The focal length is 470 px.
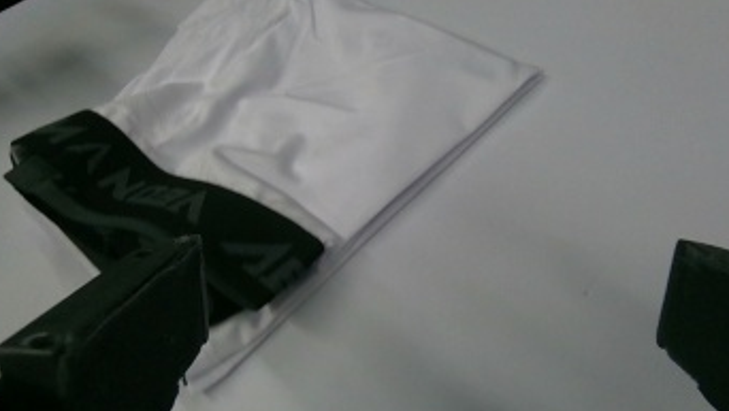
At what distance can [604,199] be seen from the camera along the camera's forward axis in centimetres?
17.8

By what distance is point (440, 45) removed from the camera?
0.267 meters

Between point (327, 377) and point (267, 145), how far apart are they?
13.4 cm

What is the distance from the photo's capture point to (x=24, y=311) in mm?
221

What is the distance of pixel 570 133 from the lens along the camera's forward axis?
0.204 meters

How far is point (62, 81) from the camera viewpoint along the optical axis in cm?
35.9

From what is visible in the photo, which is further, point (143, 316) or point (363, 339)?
point (363, 339)

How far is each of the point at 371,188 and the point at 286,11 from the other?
171 millimetres

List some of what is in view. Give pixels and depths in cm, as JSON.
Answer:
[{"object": "garment", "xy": [329, 109], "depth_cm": 25.7}, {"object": "lettered waistband", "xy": [148, 209], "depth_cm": 20.1}]

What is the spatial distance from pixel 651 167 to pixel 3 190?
0.348 meters

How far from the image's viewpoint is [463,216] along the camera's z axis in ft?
0.627

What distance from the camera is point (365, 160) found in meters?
0.226

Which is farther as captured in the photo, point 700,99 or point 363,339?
point 700,99

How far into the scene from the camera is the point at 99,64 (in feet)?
1.193

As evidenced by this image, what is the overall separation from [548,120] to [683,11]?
0.353 feet

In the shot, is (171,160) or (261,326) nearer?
(261,326)

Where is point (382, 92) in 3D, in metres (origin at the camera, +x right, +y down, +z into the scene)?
(0.010, -0.061, 0.254)

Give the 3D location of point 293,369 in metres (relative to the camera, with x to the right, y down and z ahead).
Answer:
(-0.026, 0.060, 0.168)
